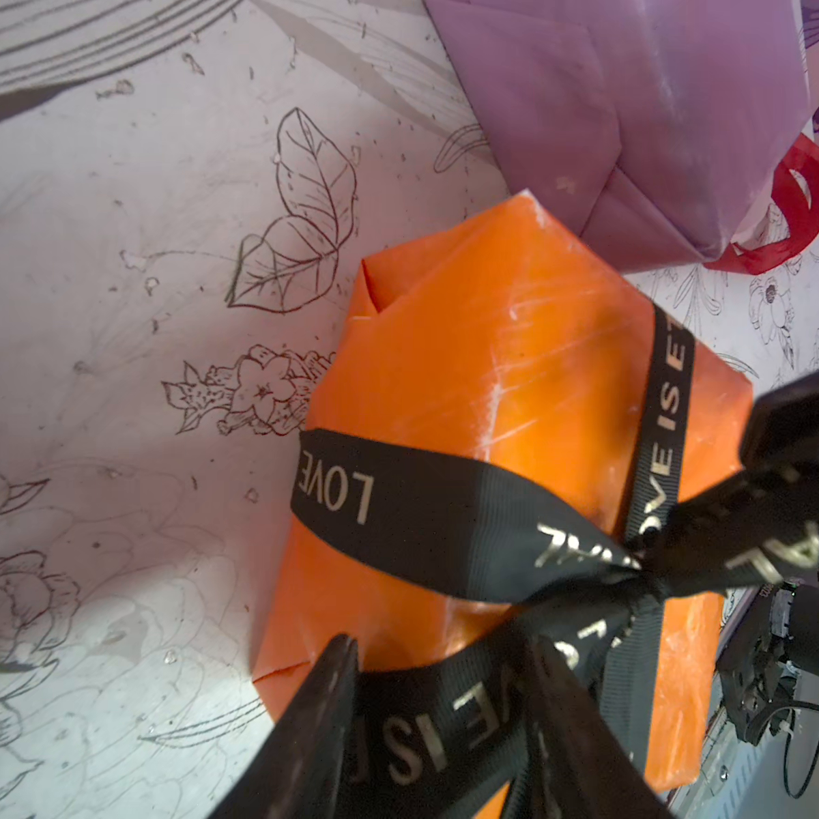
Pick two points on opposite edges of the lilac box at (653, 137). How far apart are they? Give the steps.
True size ≈ 13.7 cm
Edge pixels: (486, 137), (797, 137)
Apparent size = 797 - 486 = 311 px
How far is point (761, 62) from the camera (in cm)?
18.4
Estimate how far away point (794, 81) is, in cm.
20.5
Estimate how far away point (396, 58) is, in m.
0.175
